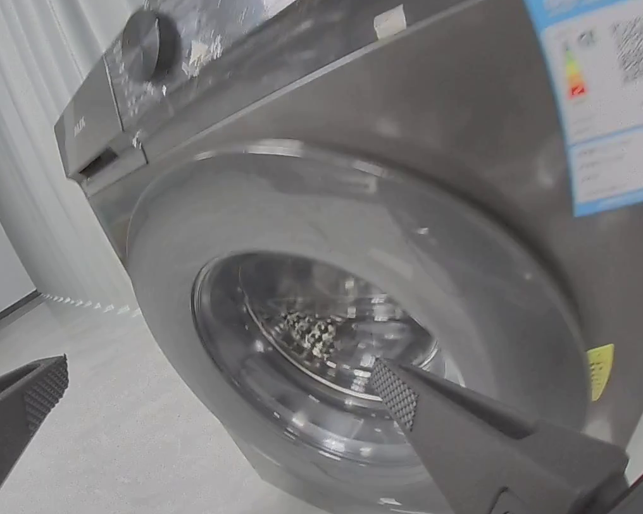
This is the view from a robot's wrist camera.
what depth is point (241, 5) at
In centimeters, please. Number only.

15.3

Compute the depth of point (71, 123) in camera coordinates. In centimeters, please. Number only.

30.2

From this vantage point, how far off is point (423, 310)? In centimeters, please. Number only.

24.4

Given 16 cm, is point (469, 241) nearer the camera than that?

no

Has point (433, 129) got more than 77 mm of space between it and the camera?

yes

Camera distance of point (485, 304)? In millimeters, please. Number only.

222

